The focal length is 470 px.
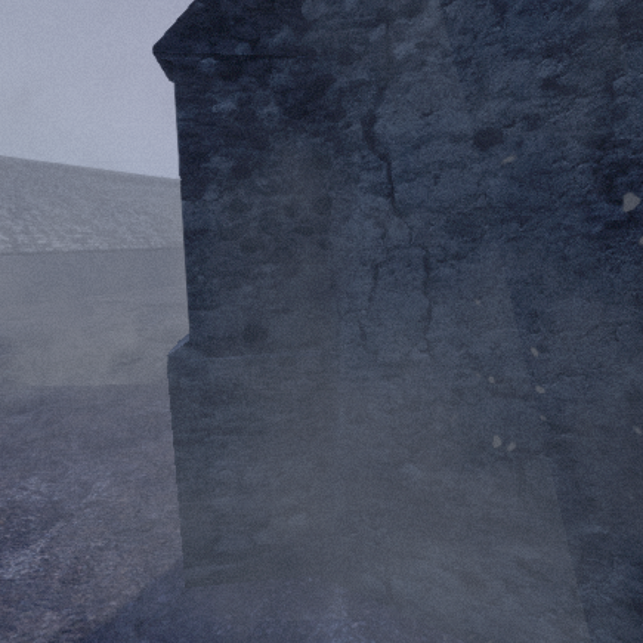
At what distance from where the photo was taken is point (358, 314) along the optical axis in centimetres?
406

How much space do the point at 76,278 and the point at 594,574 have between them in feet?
99.9

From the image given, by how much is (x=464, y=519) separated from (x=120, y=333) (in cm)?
1555

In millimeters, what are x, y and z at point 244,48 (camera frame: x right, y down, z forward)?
(-638, -2227, 3777)

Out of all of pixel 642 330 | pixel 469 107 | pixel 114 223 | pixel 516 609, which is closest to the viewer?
pixel 642 330

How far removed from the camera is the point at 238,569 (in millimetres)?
4529

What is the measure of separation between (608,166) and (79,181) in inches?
1468

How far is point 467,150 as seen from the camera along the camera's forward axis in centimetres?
346

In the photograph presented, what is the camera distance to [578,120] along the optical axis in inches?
123

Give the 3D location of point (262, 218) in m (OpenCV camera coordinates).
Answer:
(-0.52, -0.89, 4.01)

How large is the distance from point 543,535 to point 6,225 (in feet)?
99.6

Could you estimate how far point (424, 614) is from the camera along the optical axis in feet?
13.7

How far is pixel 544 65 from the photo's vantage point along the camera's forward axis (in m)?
3.16

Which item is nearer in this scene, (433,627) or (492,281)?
(492,281)

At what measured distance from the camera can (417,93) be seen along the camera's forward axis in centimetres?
356

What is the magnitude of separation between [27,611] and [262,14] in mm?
5548

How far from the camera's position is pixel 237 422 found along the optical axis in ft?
14.0

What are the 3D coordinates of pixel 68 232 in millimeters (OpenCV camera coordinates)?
(-16044, -5630, 28513)

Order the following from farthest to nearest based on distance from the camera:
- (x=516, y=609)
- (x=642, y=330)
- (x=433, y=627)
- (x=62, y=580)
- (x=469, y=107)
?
(x=62, y=580), (x=433, y=627), (x=516, y=609), (x=469, y=107), (x=642, y=330)

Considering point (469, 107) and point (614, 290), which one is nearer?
point (614, 290)

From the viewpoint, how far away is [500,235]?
3438 mm

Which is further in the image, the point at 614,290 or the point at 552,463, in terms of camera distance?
the point at 552,463

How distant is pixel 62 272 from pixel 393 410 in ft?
94.3
